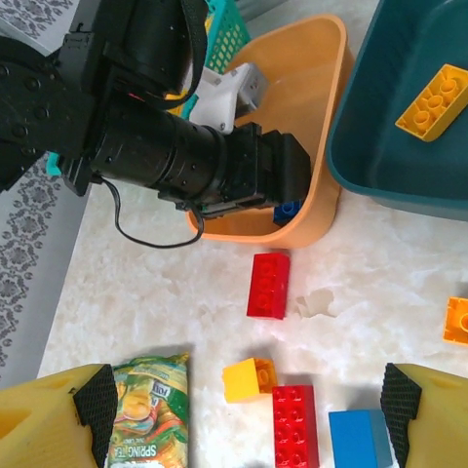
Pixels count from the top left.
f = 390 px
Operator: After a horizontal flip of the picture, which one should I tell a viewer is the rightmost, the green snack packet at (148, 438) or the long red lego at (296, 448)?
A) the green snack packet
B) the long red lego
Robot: A) the green snack packet
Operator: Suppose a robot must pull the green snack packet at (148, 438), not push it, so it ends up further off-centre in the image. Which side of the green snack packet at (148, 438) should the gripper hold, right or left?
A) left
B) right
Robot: A) left
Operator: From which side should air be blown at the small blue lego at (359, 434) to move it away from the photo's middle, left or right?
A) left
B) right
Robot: A) left
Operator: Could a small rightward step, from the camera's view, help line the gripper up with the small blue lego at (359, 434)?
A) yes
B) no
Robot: A) yes
